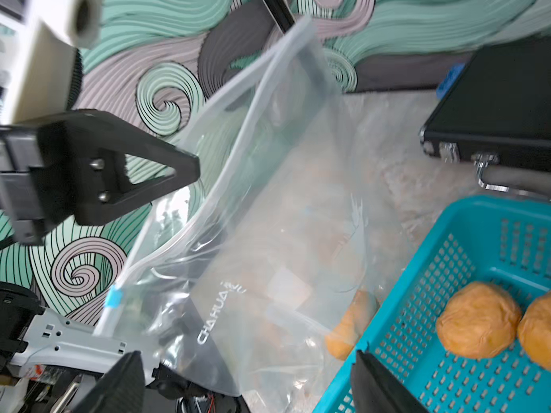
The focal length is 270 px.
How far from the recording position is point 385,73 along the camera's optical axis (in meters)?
0.713

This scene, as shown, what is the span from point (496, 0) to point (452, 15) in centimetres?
6.6

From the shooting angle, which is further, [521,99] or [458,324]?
[521,99]

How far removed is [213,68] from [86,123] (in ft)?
2.084

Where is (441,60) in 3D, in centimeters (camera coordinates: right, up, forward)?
(34.0, 28.2, 60.7)

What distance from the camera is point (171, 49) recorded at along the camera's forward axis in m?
0.638

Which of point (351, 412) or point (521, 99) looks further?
point (521, 99)

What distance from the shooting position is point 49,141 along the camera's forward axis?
0.444ft

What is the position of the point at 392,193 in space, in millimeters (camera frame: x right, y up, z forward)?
(223, 22, 548)

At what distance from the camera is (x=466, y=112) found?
483mm

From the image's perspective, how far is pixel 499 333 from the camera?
320 millimetres

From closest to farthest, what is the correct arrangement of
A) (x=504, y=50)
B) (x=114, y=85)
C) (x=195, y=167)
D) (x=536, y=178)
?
(x=195, y=167)
(x=536, y=178)
(x=504, y=50)
(x=114, y=85)

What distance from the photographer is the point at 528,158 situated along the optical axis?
16.15 inches

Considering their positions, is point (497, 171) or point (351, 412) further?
point (497, 171)

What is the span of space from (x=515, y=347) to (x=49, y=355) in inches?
23.00

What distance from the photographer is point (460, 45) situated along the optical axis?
1.852 ft

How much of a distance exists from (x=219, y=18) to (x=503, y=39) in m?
0.589

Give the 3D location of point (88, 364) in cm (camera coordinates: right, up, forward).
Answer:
(-27.5, -21.7, 35.9)

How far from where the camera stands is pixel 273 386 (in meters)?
0.458

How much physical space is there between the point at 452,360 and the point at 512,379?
0.181 feet

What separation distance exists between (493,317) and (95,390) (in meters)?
0.398

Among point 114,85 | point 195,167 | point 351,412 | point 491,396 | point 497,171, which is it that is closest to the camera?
point 351,412

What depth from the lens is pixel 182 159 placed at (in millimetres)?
180
